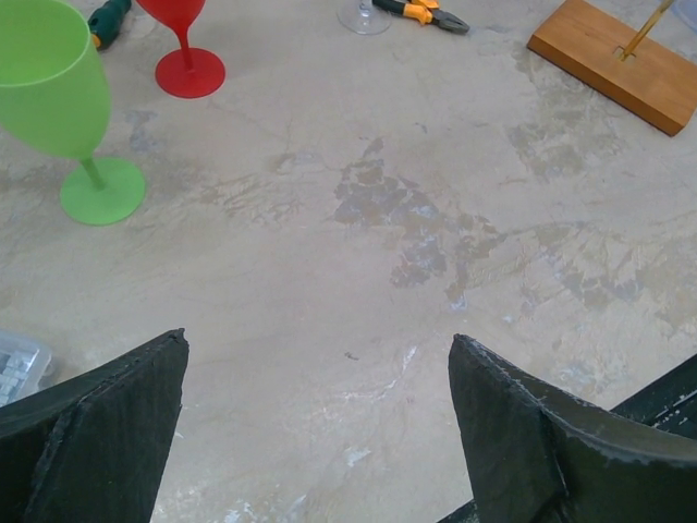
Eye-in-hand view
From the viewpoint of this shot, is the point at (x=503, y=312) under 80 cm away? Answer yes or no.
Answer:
yes
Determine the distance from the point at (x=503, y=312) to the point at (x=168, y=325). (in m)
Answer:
Just about 0.297 m.
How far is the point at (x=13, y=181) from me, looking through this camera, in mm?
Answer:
I'd say 425 mm.
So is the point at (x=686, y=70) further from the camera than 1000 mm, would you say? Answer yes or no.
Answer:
no
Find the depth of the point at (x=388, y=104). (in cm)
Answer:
52.9 cm, roughly.
